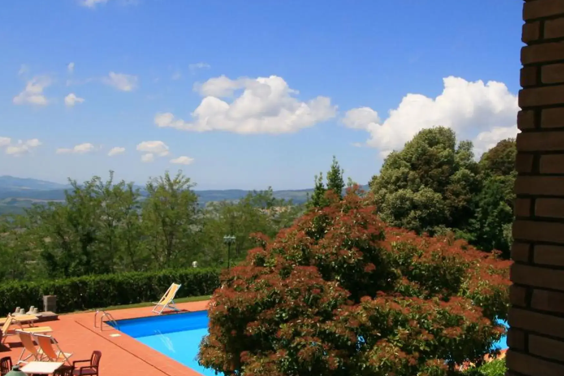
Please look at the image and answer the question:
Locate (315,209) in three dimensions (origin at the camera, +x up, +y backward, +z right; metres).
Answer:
(-0.32, -8.14, 0.49)

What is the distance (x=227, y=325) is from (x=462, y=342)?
9.92ft

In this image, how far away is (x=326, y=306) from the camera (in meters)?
6.87

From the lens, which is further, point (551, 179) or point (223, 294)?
point (223, 294)

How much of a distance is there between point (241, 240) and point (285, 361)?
24636 mm

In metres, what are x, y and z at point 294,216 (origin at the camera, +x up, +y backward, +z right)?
(-1.78, -35.16, 0.81)

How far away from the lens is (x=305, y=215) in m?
8.47

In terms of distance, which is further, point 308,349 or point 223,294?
point 223,294

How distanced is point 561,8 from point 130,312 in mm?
19966

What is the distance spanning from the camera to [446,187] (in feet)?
99.1

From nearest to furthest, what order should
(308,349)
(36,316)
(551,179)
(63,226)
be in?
(551,179)
(308,349)
(36,316)
(63,226)

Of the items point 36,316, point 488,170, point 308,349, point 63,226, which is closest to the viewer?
point 308,349

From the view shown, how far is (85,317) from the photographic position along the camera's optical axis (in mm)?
19273

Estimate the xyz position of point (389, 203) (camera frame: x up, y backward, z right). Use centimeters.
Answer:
(-85, -2986, 578)

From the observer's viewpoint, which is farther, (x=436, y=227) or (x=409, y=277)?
(x=436, y=227)

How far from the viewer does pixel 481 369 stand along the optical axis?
9.15 metres

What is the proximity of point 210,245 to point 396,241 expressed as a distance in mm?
23222

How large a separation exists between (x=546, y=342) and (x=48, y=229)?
26206mm

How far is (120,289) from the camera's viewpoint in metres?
22.1

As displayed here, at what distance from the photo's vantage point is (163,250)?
29796mm

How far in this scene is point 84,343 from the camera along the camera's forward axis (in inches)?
621

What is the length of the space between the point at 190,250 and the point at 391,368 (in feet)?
80.9

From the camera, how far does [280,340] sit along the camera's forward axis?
676cm
